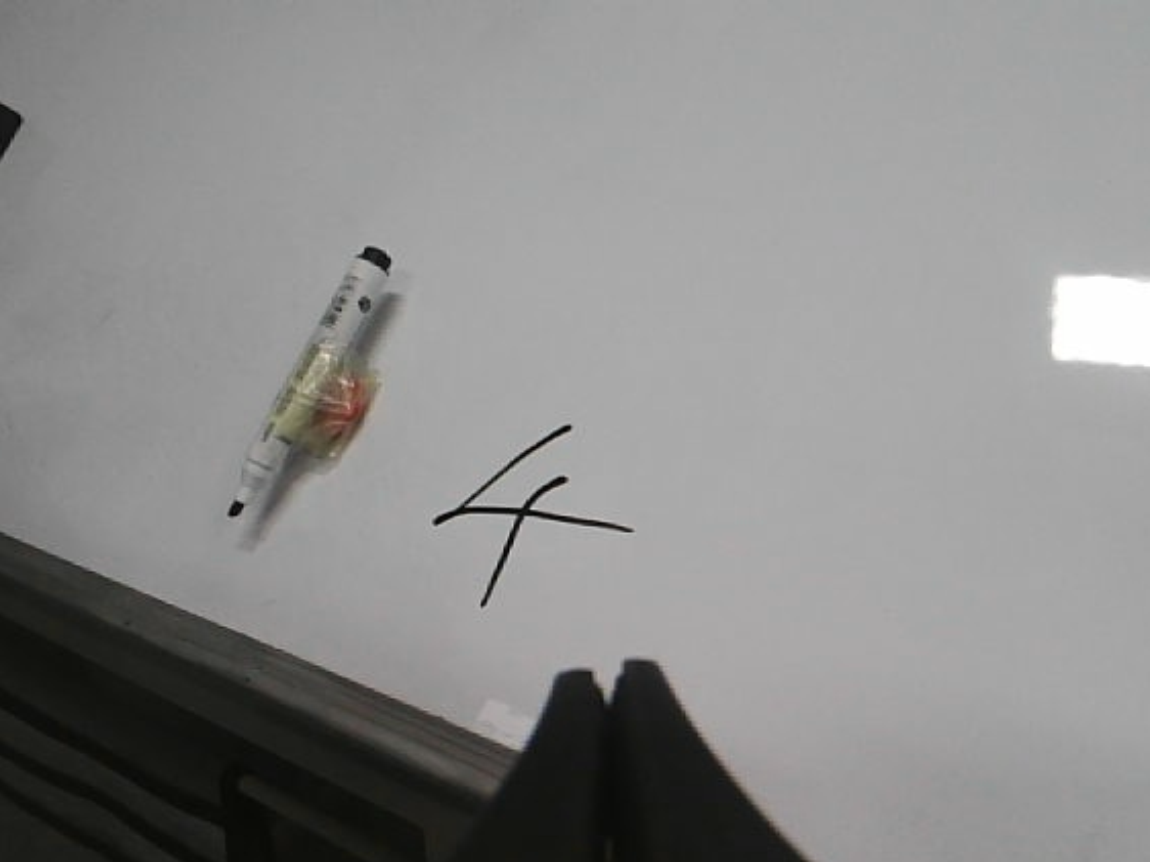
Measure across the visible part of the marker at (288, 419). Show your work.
Actual size ~ 13.3 cm
Edges: (236, 515), (382, 251)
Size in pixels = sqrt((382 - 236)**2 + (515 - 251)**2) = 302 px
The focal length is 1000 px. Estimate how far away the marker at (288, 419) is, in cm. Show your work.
Depth = focal length * actual size / size in pixels = 1000 * 13.3 / 302 = 44.0 cm
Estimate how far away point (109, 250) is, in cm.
57.7
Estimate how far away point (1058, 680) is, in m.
0.277
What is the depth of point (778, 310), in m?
0.361
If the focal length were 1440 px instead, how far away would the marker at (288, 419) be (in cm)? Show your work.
Depth = focal length * actual size / size in pixels = 1440 * 13.3 / 302 = 63.4 cm
